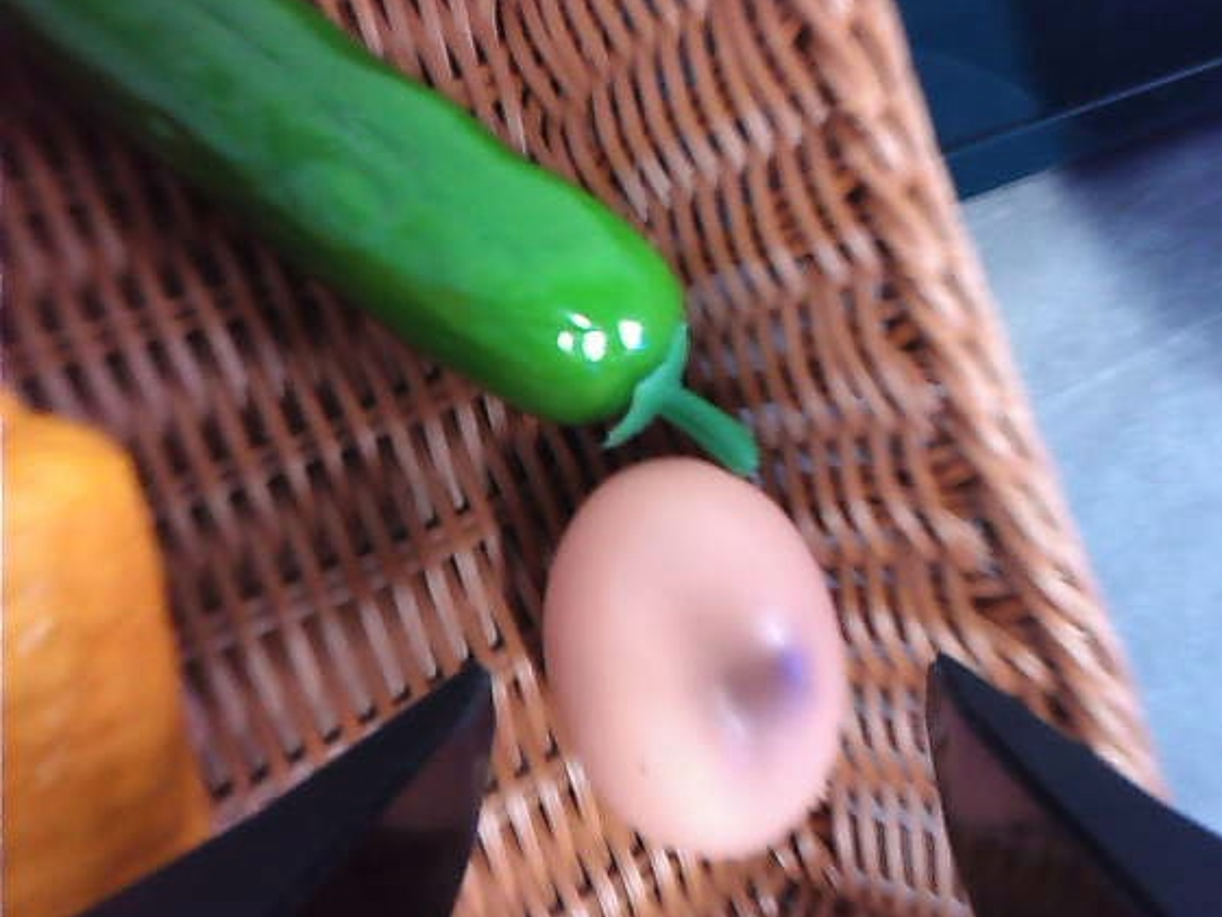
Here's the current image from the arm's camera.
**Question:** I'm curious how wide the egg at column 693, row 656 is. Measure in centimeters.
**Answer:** The width of the egg at column 693, row 656 is 4.3 centimeters.

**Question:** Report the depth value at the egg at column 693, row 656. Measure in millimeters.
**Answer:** The egg at column 693, row 656 lies at roughly 133 millimeters from the camera.

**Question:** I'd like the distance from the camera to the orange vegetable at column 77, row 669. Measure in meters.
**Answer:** The depth of the orange vegetable at column 77, row 669 is 0.101 meters.

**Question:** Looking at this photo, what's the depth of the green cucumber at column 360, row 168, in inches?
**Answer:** From the lens, the green cucumber at column 360, row 168 is about 5.1 inches away.

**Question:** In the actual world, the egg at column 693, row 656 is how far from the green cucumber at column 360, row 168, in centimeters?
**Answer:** The segment joining the egg at column 693, row 656 and the green cucumber at column 360, row 168 has a length of 7.8 centimeters.

